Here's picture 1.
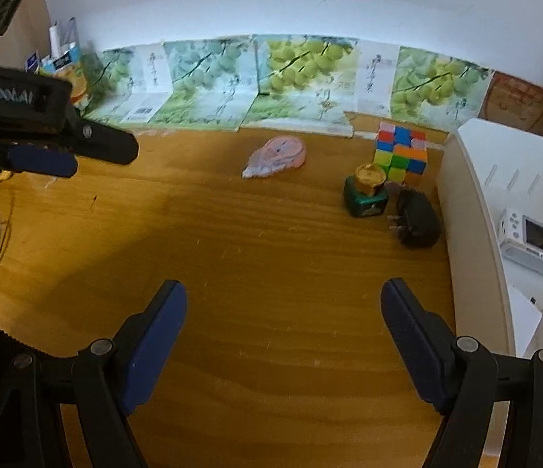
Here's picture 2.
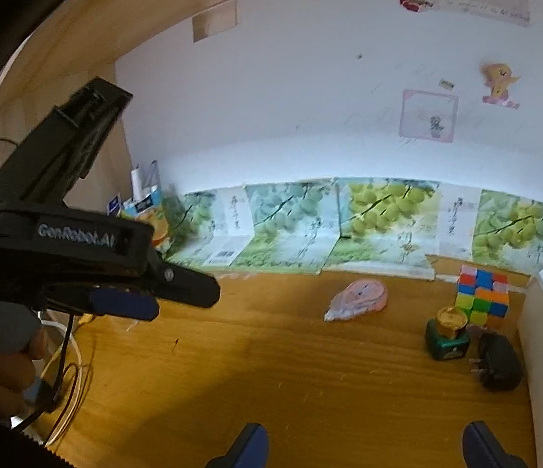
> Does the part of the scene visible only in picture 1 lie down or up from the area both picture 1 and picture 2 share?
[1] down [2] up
[1] down
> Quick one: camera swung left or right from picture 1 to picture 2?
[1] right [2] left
[2] left
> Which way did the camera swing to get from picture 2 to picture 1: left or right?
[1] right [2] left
[1] right
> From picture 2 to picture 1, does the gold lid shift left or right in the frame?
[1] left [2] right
[1] left
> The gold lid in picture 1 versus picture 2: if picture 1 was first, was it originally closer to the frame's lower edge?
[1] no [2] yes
[1] no
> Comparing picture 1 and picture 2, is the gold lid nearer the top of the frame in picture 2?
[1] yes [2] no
[2] no
